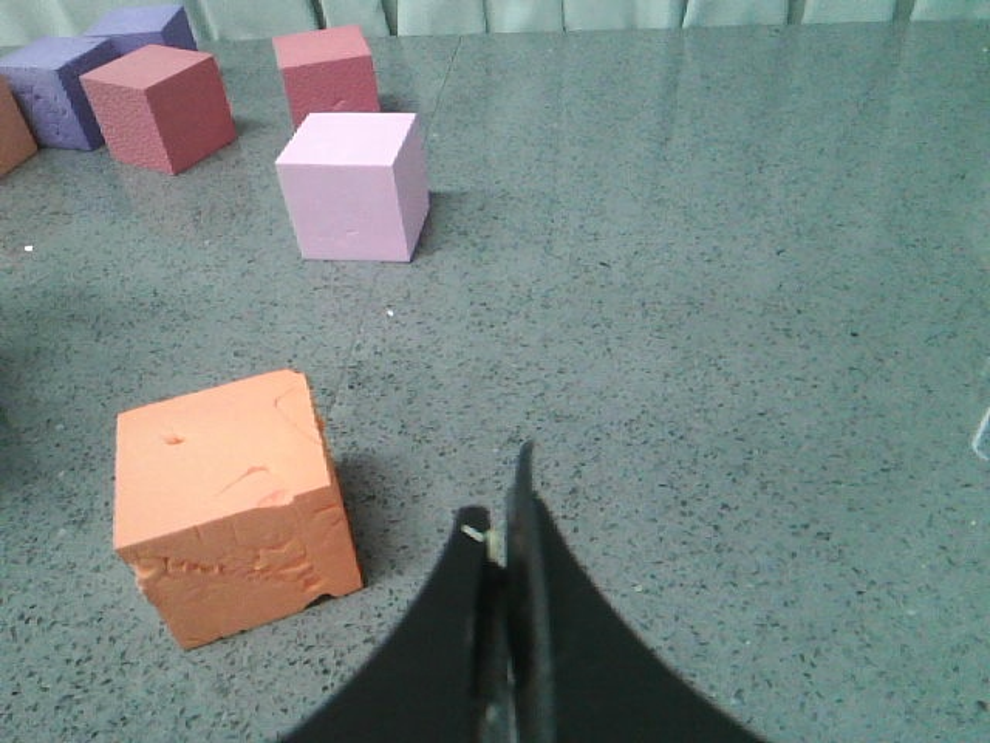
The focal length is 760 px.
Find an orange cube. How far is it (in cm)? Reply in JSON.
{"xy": [234, 502], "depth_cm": 23.1}
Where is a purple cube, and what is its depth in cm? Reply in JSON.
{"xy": [62, 85], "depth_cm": 52.0}
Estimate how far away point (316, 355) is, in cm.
37.1
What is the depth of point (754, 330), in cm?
36.6
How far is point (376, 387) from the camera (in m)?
0.351
